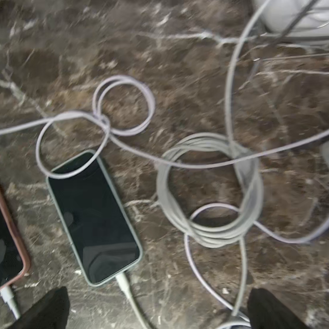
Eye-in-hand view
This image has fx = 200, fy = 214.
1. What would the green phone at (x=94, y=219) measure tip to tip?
~150 mm
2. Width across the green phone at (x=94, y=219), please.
~77 mm
